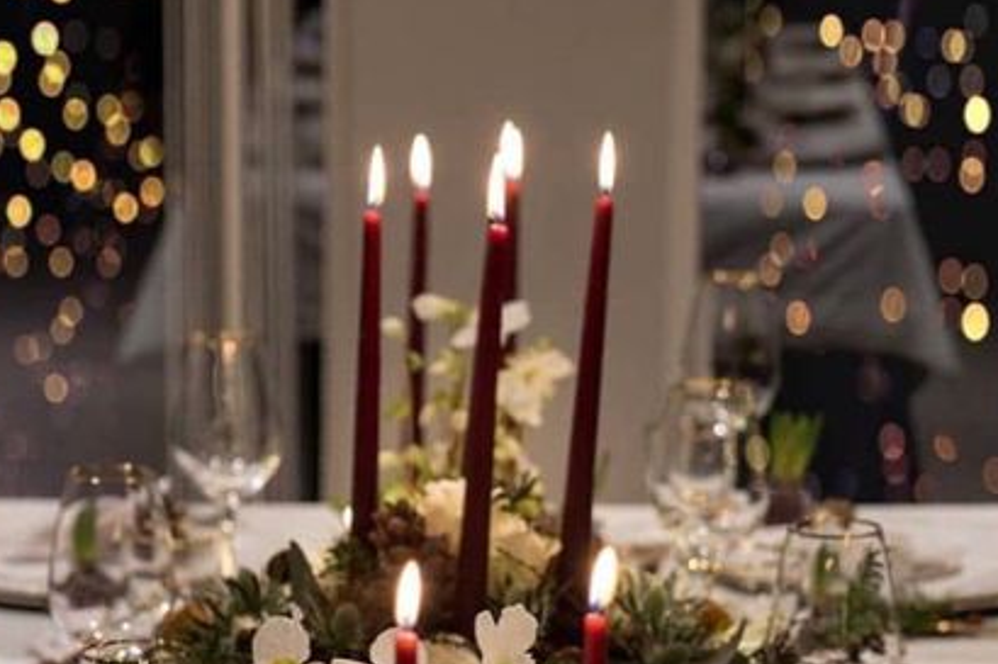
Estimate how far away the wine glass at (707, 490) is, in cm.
310.4
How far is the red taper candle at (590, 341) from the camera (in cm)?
218.4
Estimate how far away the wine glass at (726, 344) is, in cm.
338.7
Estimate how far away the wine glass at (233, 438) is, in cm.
312.7
